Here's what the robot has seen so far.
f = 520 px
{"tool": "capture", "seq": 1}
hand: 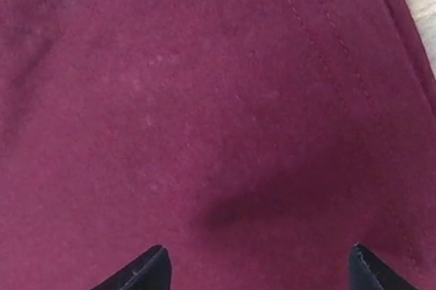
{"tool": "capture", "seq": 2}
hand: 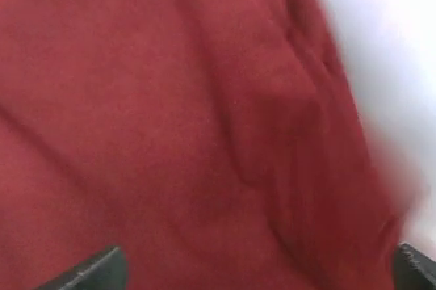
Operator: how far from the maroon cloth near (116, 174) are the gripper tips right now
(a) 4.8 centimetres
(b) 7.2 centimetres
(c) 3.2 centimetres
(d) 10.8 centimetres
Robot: (d)
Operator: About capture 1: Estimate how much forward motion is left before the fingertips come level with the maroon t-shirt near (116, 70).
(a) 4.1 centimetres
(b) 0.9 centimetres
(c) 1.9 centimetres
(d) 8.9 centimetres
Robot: (a)
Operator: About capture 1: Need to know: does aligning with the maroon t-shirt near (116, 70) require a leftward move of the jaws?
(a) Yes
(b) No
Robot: (a)
